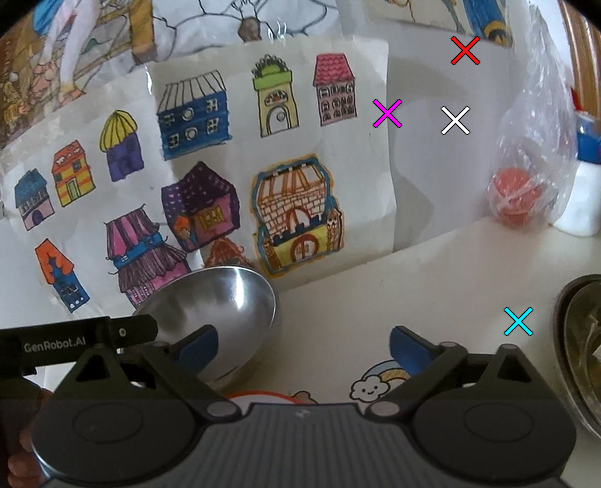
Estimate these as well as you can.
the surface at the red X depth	21 cm.
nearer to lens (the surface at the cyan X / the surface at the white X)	The surface at the cyan X.
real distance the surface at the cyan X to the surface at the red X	30 cm.
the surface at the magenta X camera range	23 cm.
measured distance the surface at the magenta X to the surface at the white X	10 cm.
